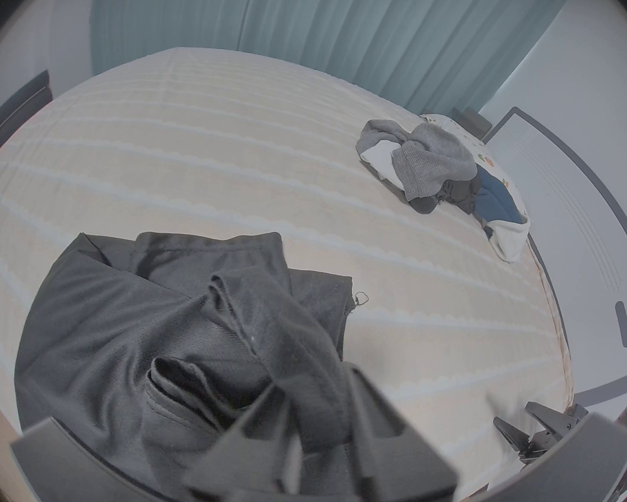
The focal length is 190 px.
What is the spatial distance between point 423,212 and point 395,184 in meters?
0.074

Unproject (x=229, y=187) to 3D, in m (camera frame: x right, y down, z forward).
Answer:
(-0.096, -0.073, 0.212)

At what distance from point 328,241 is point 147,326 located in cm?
17.7

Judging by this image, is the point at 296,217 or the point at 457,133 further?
the point at 457,133

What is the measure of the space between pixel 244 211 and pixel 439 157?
0.298 m

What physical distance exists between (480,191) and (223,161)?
0.538m

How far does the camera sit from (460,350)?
19.1 centimetres

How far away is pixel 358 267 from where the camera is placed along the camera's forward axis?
0.679 ft

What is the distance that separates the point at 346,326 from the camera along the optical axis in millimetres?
168

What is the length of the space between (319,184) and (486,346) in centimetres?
34.8

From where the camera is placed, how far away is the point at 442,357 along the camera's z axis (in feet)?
0.588

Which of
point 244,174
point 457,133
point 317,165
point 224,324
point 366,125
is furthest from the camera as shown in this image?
point 457,133

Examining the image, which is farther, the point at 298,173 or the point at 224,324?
the point at 298,173

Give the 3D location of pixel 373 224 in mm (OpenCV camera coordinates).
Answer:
(80, -36, 253)

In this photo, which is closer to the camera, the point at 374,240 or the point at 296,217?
the point at 296,217

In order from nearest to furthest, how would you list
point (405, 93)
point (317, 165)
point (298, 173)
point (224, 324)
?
point (224, 324), point (298, 173), point (317, 165), point (405, 93)

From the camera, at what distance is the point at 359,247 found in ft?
0.733

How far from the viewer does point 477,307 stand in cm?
24.3

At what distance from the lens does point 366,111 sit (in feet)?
1.817

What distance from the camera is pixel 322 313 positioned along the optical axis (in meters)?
0.152

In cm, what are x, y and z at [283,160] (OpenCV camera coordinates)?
(-4.3, -12.9, 26.7)

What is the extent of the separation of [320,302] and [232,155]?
0.735 ft

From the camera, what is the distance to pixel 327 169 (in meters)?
0.287
